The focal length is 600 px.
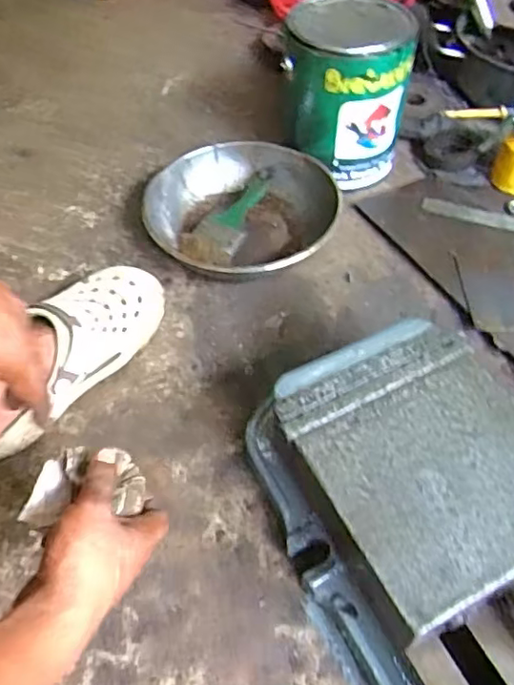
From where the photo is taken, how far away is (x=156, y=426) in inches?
24.67

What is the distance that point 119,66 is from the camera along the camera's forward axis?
1117mm

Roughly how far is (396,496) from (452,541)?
4.7 cm

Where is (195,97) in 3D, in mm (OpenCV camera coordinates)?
(-110, -435, 1038)

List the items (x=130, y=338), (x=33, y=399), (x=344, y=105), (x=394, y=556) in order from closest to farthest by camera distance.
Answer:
(x=33, y=399) → (x=394, y=556) → (x=130, y=338) → (x=344, y=105)

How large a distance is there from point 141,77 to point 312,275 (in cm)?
59.4

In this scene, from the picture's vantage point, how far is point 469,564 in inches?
16.62

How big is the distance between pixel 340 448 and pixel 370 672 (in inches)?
6.97

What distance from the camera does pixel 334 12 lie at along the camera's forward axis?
0.744 meters

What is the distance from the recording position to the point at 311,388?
510 mm

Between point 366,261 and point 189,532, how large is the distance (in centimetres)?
40.6

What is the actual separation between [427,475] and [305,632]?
0.172 m

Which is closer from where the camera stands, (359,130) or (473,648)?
(473,648)

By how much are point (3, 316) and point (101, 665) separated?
0.332m

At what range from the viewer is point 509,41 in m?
0.910

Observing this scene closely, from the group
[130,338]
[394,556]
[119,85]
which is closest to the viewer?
[394,556]

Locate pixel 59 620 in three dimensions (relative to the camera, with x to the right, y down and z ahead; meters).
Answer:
(-0.104, 0.146, 0.322)

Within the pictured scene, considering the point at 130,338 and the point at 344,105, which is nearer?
the point at 130,338

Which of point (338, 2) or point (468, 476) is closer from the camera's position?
point (468, 476)

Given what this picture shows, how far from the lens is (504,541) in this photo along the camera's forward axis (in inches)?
16.99

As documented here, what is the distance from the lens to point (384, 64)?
2.281ft

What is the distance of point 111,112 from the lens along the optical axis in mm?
1017

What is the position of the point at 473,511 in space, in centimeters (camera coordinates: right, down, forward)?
(15.7, 12.2, 44.4)
